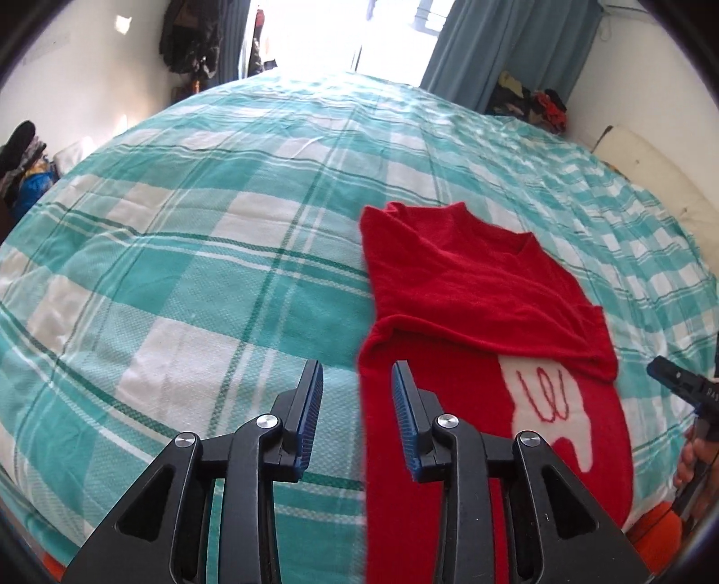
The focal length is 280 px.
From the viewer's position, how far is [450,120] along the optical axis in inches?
30.56

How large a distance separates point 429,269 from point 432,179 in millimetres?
226

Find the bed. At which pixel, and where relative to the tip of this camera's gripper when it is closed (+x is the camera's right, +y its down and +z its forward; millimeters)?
[202,252], offset (-139, -75, 92)

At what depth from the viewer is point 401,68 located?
1.723 metres

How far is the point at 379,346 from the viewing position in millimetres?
192

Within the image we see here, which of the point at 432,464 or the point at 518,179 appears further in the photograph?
the point at 518,179

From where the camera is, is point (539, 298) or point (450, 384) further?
point (539, 298)

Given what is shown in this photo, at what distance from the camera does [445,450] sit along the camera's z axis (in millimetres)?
68

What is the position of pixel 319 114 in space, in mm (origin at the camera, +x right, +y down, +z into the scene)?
(-78, -382, 488)

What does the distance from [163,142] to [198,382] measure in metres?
0.420

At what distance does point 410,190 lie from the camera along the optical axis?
1.187 feet

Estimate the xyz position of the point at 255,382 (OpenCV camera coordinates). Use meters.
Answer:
(-0.063, 0.053, 0.159)

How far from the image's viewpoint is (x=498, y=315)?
0.230 meters

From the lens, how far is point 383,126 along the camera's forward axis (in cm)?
52.0

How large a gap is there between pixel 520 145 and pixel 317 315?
1199 mm

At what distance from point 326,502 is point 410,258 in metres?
0.208

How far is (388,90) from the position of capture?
903mm

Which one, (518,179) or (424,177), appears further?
(518,179)
